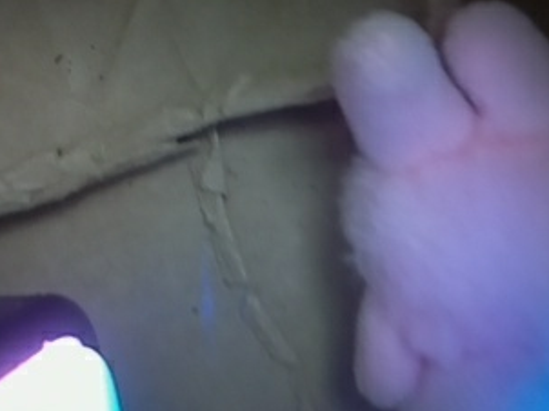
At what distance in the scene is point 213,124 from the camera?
0.110m

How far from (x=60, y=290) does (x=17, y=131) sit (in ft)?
0.096

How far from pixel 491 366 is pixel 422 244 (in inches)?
0.71

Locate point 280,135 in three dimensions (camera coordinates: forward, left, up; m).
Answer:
(0.111, -0.001, 0.013)

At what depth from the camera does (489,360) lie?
0.080 metres

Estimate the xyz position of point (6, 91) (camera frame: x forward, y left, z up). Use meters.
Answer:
(0.108, 0.049, 0.020)

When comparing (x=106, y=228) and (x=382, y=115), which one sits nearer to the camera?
(x=382, y=115)

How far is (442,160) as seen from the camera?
80mm

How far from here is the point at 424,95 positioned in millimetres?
77

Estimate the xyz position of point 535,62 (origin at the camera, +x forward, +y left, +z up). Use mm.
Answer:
(79, -36, 19)

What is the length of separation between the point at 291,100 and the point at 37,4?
0.168ft

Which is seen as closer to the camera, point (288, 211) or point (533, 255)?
point (533, 255)

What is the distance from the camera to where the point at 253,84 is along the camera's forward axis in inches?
4.29

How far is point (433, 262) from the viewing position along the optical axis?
8.1 centimetres

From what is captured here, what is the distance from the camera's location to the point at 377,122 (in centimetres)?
7.9

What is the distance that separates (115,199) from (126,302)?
0.060 ft

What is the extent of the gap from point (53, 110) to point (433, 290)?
0.239ft

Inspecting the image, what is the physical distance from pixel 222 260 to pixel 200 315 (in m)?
0.010

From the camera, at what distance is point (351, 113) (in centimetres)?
8.1

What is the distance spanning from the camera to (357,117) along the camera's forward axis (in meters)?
0.080

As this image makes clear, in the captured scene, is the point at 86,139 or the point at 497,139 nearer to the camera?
the point at 497,139
